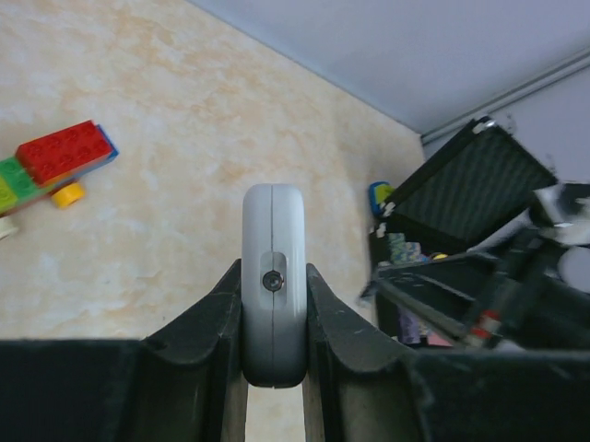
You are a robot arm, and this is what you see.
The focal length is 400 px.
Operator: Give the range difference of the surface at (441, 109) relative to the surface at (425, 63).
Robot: ~144mm.
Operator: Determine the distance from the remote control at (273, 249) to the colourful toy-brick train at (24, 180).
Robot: ~275mm.
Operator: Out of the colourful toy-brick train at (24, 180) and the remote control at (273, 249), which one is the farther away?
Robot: The colourful toy-brick train.
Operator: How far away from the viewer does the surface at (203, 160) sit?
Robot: ~481mm.
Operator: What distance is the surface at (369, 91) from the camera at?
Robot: ~815mm.
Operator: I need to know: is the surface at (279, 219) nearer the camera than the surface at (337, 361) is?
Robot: No.
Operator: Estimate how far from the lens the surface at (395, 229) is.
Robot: ~667mm.
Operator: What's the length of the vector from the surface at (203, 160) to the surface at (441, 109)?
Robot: ~636mm.
